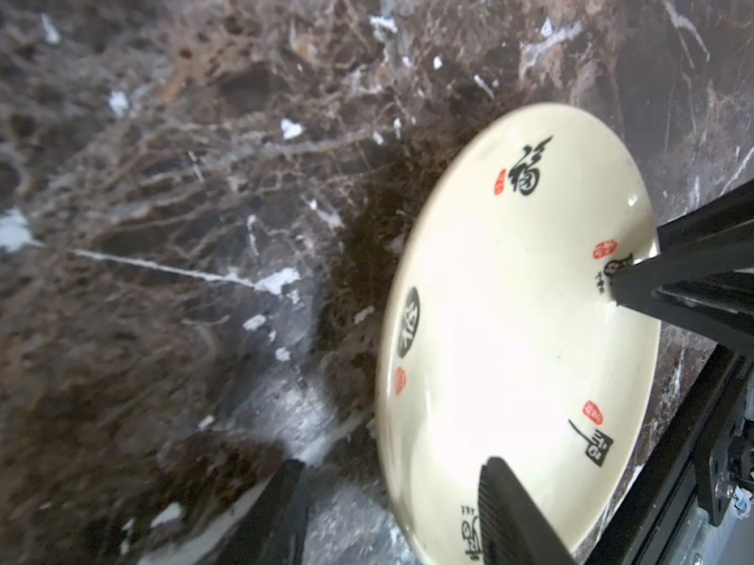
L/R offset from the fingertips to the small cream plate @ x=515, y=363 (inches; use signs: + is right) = 1.8
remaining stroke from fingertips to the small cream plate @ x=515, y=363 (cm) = 4.9
